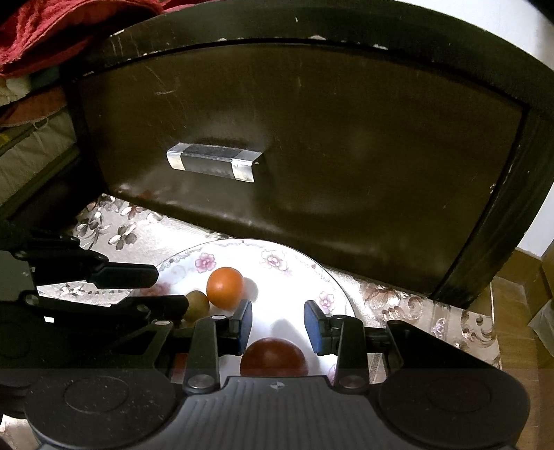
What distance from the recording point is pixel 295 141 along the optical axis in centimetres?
18.0

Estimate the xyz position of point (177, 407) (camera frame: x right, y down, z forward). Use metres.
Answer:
(-0.022, 0.040, 0.044)

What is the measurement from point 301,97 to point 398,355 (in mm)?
156

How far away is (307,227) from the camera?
22.6cm

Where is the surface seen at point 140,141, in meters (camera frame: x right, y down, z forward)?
(-0.147, -0.093, 0.242)

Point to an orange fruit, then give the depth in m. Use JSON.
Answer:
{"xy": [225, 287], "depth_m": 0.189}

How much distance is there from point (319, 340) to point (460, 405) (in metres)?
0.062

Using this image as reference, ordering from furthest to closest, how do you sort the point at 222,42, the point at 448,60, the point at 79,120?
the point at 79,120 > the point at 222,42 > the point at 448,60

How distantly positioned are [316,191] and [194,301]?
12.7 cm

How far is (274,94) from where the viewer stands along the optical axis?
0.162 meters

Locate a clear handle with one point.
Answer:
(212, 165)

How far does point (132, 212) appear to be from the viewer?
0.298 m

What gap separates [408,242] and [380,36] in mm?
154

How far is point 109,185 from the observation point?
324 mm

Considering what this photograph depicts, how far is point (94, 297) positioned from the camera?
0.209 metres

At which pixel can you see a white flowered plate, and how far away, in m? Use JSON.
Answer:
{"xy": [287, 255], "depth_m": 0.211}

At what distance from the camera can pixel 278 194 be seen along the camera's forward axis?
0.217 metres

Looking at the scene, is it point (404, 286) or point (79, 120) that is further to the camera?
point (79, 120)

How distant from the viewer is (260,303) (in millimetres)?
203

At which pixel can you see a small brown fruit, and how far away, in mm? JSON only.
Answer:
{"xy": [197, 305], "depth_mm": 183}

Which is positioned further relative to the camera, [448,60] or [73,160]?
[73,160]
